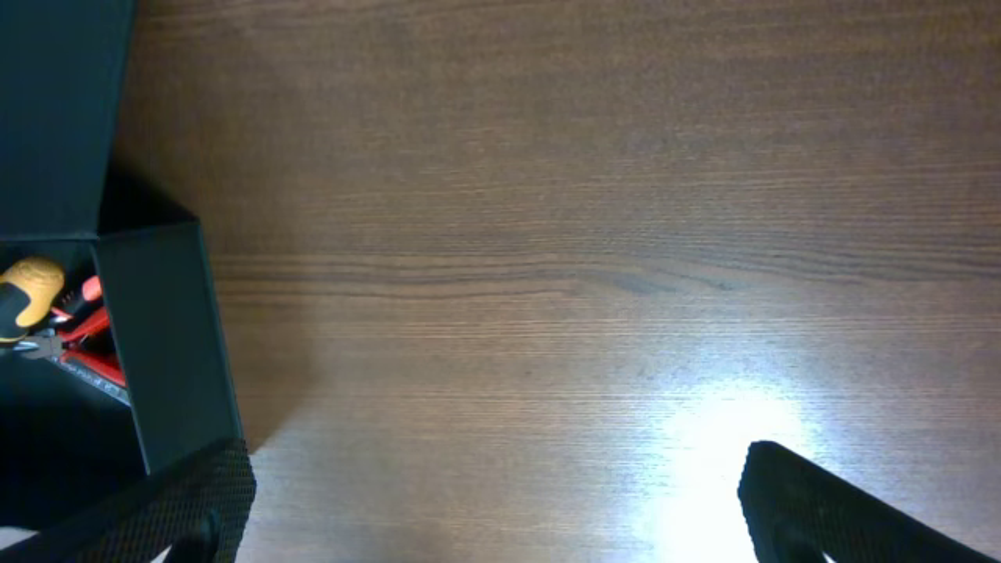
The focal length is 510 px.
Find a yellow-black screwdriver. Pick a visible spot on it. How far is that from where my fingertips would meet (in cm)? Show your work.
Where the fingertips would meet: at (494, 466), depth ≈ 9.5 cm
Yellow-black screwdriver: at (33, 279), depth ≈ 32.1 cm
Ahead = object depth - fingertip depth = 32.1 - 9.5 = 22.6 cm
Right of the fingertips ≈ -29.5 cm
Down from the fingertips ≈ -3.5 cm
Distance = √(ahead² + right² + down²) = √(22.6² + (-29.5)² + (-3.5)²) = 37.3 cm
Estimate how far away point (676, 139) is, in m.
0.299
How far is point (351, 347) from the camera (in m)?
0.348
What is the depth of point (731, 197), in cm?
30.4
